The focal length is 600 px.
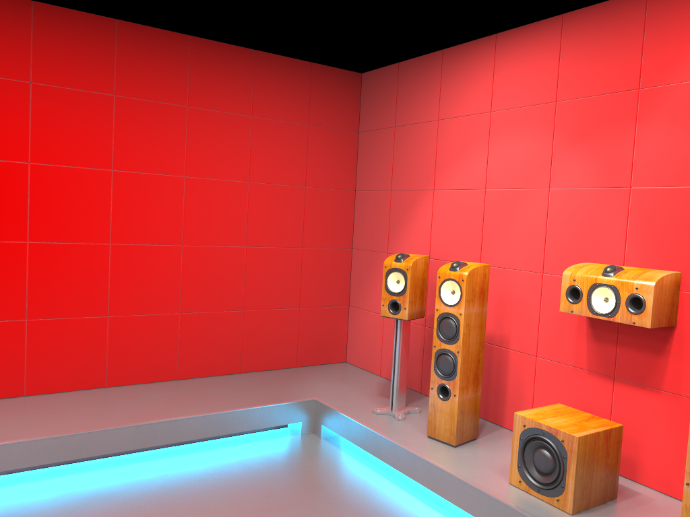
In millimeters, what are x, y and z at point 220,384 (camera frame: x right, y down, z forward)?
(-912, 922, 4362)

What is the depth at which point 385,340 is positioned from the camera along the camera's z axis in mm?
4788

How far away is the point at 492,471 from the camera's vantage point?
308cm

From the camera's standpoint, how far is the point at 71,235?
12.9ft

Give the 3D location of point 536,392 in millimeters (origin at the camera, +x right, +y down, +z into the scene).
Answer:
(1139, 801, 3562)

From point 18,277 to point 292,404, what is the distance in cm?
194

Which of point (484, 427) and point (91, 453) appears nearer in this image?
point (91, 453)

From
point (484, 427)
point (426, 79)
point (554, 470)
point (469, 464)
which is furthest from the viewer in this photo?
point (426, 79)

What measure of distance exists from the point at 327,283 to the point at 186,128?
1.71 meters

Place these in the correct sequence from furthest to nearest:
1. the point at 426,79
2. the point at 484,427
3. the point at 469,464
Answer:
the point at 426,79
the point at 484,427
the point at 469,464

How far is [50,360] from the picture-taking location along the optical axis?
393 centimetres

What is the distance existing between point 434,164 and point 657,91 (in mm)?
1632

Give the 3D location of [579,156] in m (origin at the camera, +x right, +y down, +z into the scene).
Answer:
(1.31, -0.57, 3.33)

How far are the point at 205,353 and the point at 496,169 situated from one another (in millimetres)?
2502

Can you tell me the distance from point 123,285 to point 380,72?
2599 mm

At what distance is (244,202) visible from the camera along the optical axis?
4.59 m

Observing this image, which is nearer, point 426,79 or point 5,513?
point 5,513

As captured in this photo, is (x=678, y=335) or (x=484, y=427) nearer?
(x=678, y=335)

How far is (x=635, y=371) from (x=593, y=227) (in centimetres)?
79

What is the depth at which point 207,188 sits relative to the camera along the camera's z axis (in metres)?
4.42

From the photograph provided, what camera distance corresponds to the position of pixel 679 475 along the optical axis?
2.86 metres

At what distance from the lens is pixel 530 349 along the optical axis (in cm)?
360

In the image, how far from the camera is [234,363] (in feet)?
15.3
